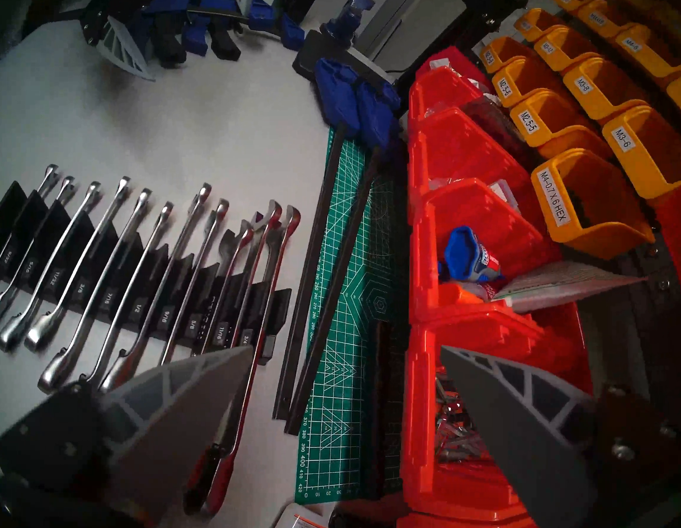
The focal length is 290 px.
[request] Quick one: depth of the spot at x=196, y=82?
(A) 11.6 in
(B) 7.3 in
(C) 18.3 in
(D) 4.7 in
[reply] A
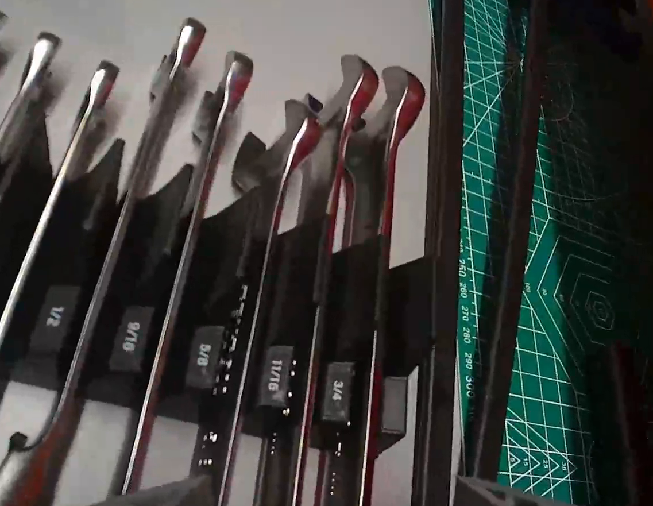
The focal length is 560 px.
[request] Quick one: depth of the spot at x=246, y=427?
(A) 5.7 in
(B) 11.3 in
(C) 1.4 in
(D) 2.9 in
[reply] A
